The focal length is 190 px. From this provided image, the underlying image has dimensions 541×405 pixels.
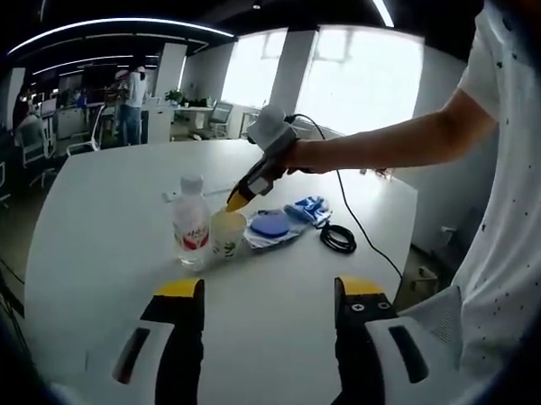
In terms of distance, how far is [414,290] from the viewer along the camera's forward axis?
4.356ft

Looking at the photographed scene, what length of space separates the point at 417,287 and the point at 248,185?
207.0 cm

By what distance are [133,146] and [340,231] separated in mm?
1033

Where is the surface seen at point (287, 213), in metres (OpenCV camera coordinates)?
(0.048, 0.033, 0.550)

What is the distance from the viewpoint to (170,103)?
112.45 inches

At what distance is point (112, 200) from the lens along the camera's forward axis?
15.83 inches

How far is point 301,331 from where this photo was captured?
257 mm

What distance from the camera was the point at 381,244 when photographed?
528mm

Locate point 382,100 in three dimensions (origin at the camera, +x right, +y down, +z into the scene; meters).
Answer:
(1.461, -1.312, 1.880)

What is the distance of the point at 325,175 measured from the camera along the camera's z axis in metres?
1.002

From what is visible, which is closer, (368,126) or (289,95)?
(368,126)

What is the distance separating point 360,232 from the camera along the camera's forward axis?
567 mm

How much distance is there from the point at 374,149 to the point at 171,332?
0.309m

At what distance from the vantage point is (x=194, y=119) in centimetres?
332.8

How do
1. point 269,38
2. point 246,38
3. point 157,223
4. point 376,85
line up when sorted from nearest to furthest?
point 157,223
point 376,85
point 269,38
point 246,38

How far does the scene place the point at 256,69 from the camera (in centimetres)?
324.2

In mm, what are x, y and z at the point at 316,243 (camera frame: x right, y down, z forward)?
(120, 106, 474)

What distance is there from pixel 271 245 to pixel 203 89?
18.872ft

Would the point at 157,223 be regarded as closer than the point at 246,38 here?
Yes

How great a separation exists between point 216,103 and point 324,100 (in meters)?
1.946

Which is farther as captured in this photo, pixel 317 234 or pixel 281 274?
pixel 317 234

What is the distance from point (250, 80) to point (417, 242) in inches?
166.24

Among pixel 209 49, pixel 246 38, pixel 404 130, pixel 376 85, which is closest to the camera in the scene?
pixel 404 130
